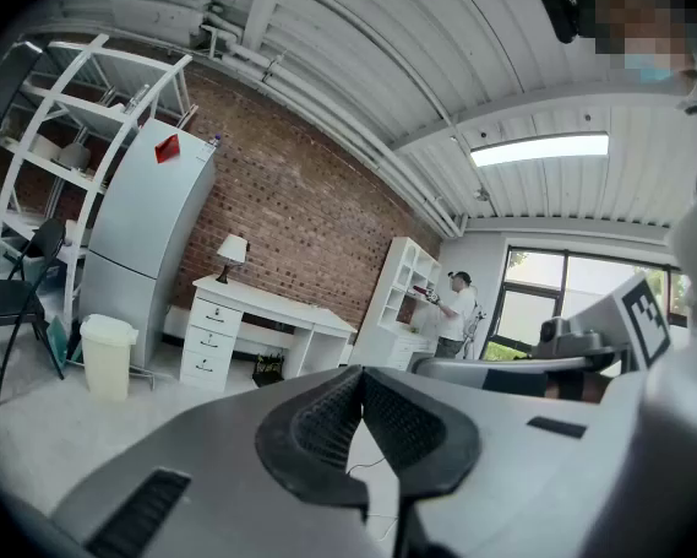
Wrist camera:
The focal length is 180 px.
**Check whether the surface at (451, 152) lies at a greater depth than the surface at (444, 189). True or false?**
false

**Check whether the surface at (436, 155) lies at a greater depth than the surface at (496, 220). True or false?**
false

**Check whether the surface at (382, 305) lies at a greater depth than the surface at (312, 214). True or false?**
true

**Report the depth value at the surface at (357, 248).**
2.31 m

